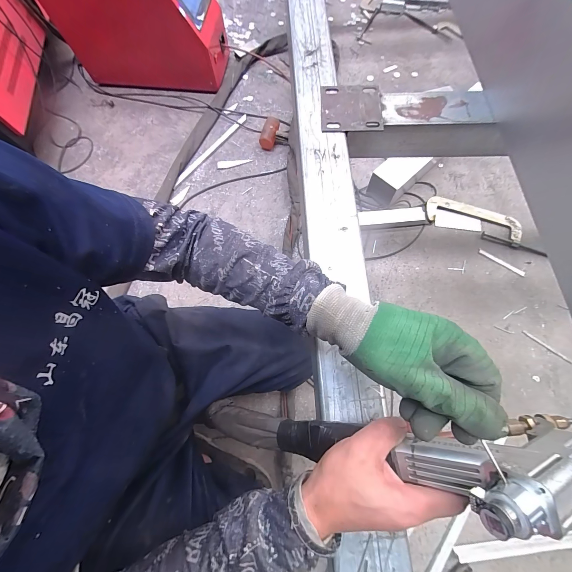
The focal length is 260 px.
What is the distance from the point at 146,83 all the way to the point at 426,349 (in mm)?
1583

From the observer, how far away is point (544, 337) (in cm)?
80.2

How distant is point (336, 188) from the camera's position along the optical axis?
0.43m

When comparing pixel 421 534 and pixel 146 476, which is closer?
pixel 146 476

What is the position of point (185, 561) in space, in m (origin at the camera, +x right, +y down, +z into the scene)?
(-0.097, 0.265, 0.250)

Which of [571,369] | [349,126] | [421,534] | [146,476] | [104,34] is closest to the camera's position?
[146,476]

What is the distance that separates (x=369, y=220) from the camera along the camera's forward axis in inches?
35.79

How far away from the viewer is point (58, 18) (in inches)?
40.64

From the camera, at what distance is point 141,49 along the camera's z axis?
108.3cm

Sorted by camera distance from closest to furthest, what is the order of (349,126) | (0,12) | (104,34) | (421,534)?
(349,126) → (421,534) → (0,12) → (104,34)

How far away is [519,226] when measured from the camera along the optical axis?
2.963 feet

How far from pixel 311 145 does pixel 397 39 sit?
1400 mm

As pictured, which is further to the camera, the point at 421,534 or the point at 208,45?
the point at 208,45

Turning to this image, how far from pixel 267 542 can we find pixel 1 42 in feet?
5.34

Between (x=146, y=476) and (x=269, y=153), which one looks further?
(x=269, y=153)

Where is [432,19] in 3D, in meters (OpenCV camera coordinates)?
(0.827, -1.504, 1.463)

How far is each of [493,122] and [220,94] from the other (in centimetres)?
109.4

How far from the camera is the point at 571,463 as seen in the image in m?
0.18

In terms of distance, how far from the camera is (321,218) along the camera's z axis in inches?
15.96

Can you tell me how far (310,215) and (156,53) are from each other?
1.24m

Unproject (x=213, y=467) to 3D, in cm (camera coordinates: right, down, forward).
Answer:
(-17.7, 44.5, 63.6)

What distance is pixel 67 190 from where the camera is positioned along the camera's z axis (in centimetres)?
20.3

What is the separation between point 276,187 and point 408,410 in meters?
0.91
